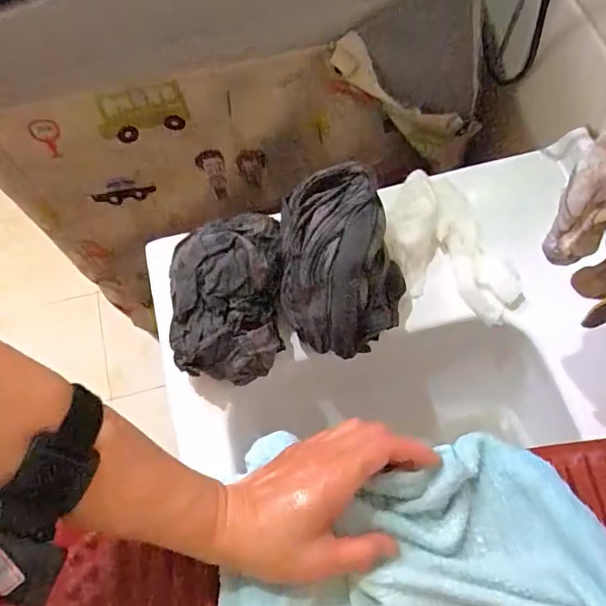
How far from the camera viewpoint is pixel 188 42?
45.3 centimetres

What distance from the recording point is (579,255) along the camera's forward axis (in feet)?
1.15

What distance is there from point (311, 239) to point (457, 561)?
0.860ft

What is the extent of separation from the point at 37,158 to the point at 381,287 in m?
0.37

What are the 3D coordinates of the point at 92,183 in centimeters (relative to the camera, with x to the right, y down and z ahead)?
(-23.3, -13.2, 57.7)

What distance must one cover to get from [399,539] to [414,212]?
0.29 m

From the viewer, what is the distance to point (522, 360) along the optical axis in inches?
19.21

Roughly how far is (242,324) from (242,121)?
234 mm

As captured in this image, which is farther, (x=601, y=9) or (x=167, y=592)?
(x=601, y=9)

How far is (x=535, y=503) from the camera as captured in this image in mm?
366

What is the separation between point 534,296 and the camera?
1.596 feet

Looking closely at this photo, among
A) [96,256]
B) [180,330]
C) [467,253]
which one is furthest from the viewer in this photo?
[96,256]

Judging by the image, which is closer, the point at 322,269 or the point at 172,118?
the point at 322,269

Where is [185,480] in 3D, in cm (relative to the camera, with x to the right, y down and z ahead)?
(-7.3, 11.0, 32.2)

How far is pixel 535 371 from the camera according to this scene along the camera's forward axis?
0.48m

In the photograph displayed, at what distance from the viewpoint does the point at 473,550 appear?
1.216ft

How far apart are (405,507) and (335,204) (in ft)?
0.79

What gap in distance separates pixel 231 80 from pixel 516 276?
32.6 cm

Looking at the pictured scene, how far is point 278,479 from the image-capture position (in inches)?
13.55

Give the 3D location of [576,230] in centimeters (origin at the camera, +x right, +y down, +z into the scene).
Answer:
(17.3, -4.6, 33.0)

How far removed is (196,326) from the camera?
43.0 centimetres

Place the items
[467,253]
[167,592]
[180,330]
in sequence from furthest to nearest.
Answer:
1. [467,253]
2. [180,330]
3. [167,592]

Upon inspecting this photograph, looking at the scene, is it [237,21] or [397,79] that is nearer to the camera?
[237,21]
